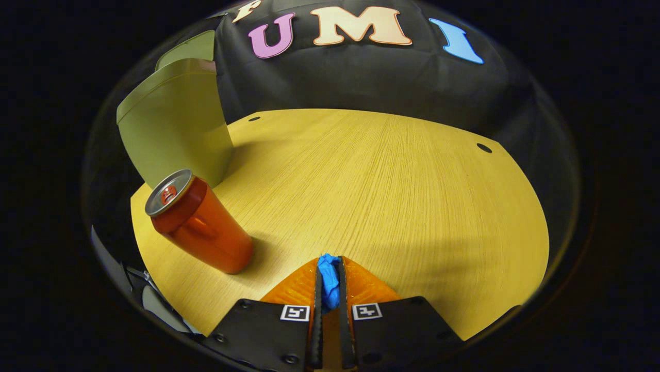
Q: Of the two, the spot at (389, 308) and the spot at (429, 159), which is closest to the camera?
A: spot at (389, 308)
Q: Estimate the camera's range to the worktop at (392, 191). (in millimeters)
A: 226
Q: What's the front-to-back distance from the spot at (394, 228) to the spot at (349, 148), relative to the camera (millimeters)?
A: 142
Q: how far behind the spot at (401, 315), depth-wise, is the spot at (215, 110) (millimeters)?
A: 183
